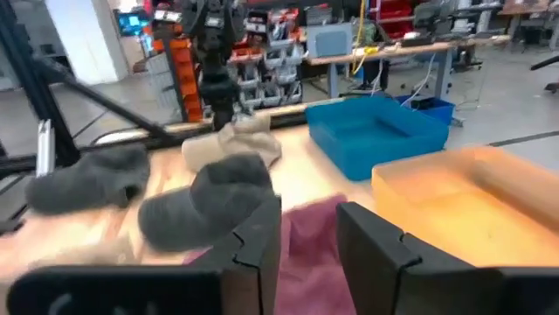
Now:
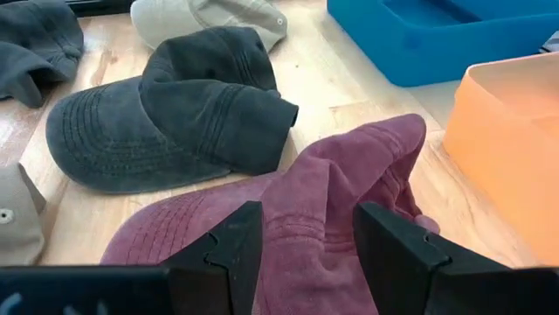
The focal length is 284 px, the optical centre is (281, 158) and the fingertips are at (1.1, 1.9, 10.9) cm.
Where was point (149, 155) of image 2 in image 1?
[196, 227]
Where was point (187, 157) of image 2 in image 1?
[217, 228]
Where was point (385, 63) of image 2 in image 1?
[344, 167]
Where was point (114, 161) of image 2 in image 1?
[176, 231]
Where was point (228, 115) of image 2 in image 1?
[241, 203]
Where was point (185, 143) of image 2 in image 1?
[216, 220]
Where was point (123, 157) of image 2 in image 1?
[181, 229]
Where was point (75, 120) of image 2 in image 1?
[154, 211]
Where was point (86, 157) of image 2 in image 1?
[160, 230]
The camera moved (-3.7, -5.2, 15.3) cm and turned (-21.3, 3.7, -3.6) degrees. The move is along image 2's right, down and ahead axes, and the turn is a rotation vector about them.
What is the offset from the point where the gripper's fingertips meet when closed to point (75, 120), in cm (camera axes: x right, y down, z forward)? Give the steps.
Same point in image 1: (154, 211)
Lens distortion: small
Without the rotation = (154, 211) rotated by (21.3, -3.7, 3.6) degrees = (131, 95)
Parallax in x = 131 − 75 = 56 px
Pixels from centre = 131 − 281 = -150 px
Depth = (focal length × move right − pixels from centre × move ahead) ÷ parallax = (284 × (-3.7) − (-150) × 15.3) ÷ 56 = (-1050.8 − (-2295)) ÷ 56 = 1244.2 ÷ 56 = 22.2 cm
Right of the camera ≈ -16.3 cm
Down from the camera ≈ -3.1 cm
Offset = (right, down, depth) − fingertips = (-16.3, -3.1, 22.2) − (1.1, 1.9, 10.9) = (-17.4, -5.0, 11.3) cm
Between the fingers? no
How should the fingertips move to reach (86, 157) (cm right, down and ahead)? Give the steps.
Same point in image 1: (160, 230)
Lens distortion: small
Without the rotation = (160, 230) rotated by (21.3, -3.7, 3.6) degrees = (139, 115)
Parallax in x = 139 − 86 = 53 px
Pixels from centre = 139 − 281 = -142 px
Depth = (focal length × move right − pixels from centre × move ahead) ÷ parallax = (284 × (-3.7) − (-142) × 15.3) ÷ 53 = (-1050.8 − (-2172.6)) ÷ 53 = 1121.8 ÷ 53 = 21.2 cm
Right of the camera = (x − centre x) × depth ÷ focal length = (86 − 281) × 21.2 ÷ 284 = -14.6 cm
Down from the camera = (y − centre y) × depth ÷ focal length = (157 − 158) × 21.2 ÷ 284 = -0.1 cm
Offset = (right, down, depth) − fingertips = (-14.6, -0.1, 21.2) − (1.1, 1.9, 10.9) = (-15.7, -2.0, 10.3) cm
Between the fingers? no
